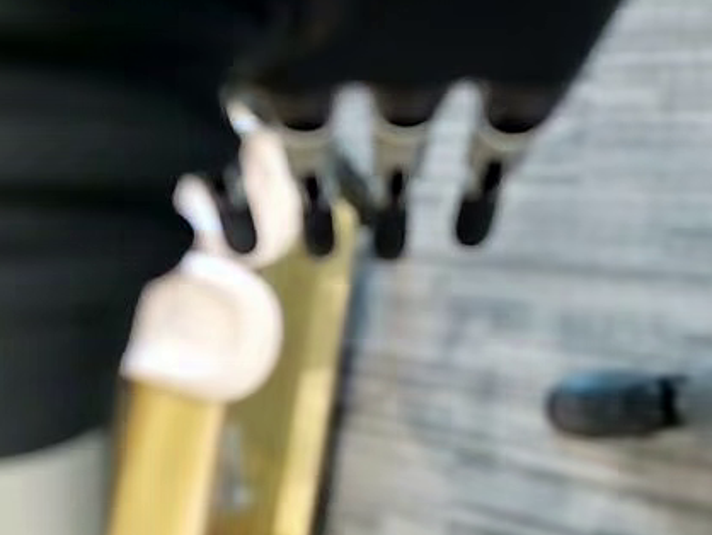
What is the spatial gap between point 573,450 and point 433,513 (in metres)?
0.17

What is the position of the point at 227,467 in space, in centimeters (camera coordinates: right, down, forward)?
(-14.3, 22.3, 58.1)

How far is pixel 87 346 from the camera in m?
0.07

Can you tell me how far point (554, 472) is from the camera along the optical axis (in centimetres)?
54.7

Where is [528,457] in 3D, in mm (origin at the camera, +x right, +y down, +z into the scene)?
(189, 207, 561)

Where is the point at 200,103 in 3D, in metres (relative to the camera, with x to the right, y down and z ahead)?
(-0.018, -0.019, 0.066)

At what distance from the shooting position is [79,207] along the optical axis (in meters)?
0.06

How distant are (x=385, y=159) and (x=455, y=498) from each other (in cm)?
53.6

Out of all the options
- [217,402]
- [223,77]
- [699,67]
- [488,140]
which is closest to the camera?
[223,77]

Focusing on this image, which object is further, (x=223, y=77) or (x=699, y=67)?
(x=699, y=67)

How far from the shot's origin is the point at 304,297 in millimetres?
588

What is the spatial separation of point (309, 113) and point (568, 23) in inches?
2.06

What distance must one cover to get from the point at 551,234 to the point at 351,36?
56.7cm

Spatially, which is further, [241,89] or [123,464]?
[123,464]

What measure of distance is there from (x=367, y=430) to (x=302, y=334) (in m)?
0.16

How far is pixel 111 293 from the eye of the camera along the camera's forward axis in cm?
7.1

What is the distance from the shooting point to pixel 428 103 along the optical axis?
0.362 ft

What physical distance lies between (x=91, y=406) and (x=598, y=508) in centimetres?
57.7

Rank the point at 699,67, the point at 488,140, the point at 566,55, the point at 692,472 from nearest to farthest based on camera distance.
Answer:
1. the point at 566,55
2. the point at 488,140
3. the point at 692,472
4. the point at 699,67

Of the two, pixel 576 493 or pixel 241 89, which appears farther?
pixel 576 493

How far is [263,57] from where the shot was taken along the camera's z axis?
74 millimetres

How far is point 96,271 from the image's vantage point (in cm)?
6.8

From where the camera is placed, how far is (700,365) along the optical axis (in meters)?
0.52
